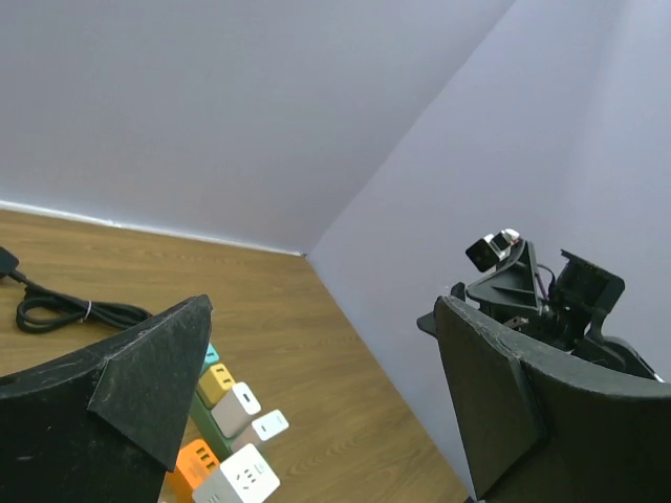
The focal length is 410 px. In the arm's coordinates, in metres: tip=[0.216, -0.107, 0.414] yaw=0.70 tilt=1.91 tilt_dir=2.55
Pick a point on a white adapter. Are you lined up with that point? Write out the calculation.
White adapter: at (238, 406)
Going straight down, the gripper lands: below the picture
Gap right in the picture ≈ 0.097 m
Gap up in the picture ≈ 0.256 m
Picture right, in the arm's axes = (cos(yaw), sin(yaw)) = (cos(0.70), sin(0.70)) = (0.765, 0.644)
Picture up, in the arm's axes = (-sin(yaw), cos(yaw)) = (-0.644, 0.765)
Move = gap right × picture right + gap up × picture up = 0.097 × (0.765, 0.644) + 0.256 × (-0.644, 0.765) = (-0.091, 0.258) m
Target = tip + move = (0.216, -0.107) + (-0.091, 0.258) = (0.125, 0.151) m
Length of the move = √((-0.091)² + 0.258²) = 0.274 m
Lined up (within 0.02 m)? 0.274 ≥ 0.02, so no
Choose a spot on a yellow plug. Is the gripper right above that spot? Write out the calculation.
Yellow plug: at (217, 379)
Going straight down, the gripper lands: below the picture
Gap right in the picture ≈ 0.061 m
Gap up in the picture ≈ 0.285 m
Picture right, in the arm's axes = (cos(yaw), sin(yaw)) = (cos(0.70), sin(0.70)) = (0.765, 0.644)
Picture up, in the arm's axes = (-sin(yaw), cos(yaw)) = (-0.644, 0.765)
Move = gap right × picture right + gap up × picture up = 0.061 × (0.765, 0.644) + 0.285 × (-0.644, 0.765) = (-0.137, 0.257) m
Target = tip + move = (0.216, -0.107) + (-0.137, 0.257) = (0.079, 0.150) m
Length of the move = √((-0.137)² + 0.257²) = 0.291 m
Lined up (within 0.02 m)? 0.291 ≥ 0.02, so no
